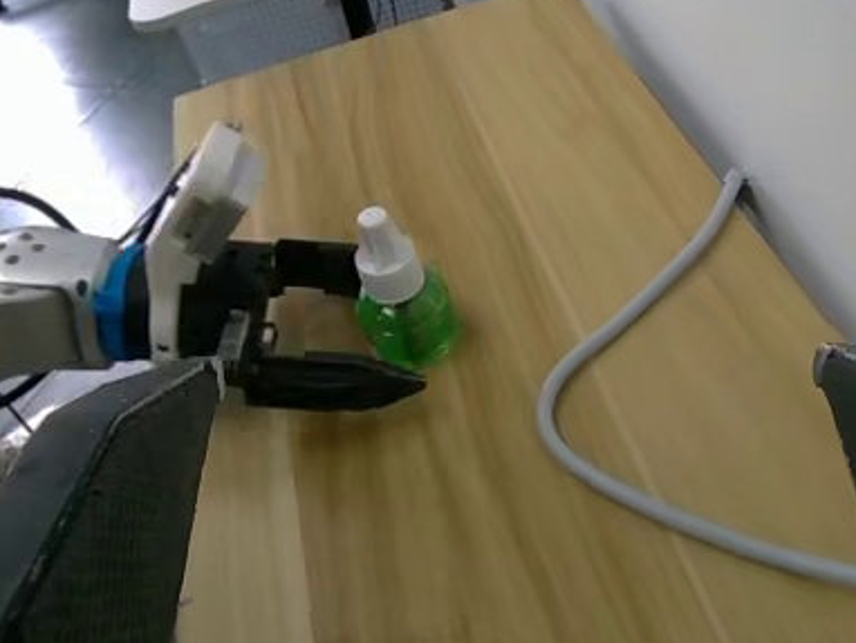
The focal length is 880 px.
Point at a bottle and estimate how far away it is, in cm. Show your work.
Pixel: (406, 305)
Edge pixels: (359, 231), (436, 360)
Apparent size = sqrt((436 - 359)**2 + (360 - 231)**2) = 150 px
Real size ~ 7.1 cm
Depth = focal length * real size / apparent size = 880 * 7.1 / 150 = 41.7 cm
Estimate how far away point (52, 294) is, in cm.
38.2
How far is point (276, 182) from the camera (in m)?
0.54
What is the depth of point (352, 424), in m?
0.39
